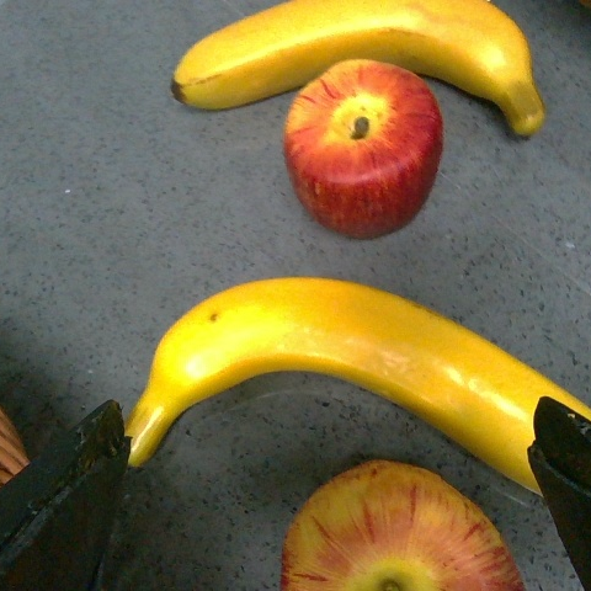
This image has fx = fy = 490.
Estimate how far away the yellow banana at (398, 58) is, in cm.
24.8
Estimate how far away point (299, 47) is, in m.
0.257
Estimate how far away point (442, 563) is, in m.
0.124
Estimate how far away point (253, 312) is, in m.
0.194
